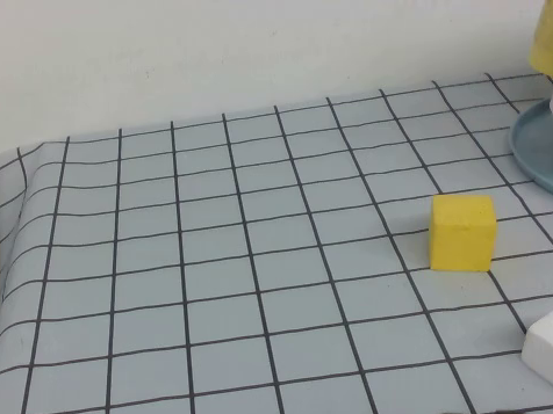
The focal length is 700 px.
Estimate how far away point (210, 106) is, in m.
0.696
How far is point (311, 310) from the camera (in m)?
0.464
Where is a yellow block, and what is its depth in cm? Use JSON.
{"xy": [464, 220], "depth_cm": 45.5}
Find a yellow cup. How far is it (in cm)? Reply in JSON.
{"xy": [547, 35], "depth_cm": 53.5}
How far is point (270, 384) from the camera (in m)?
0.419
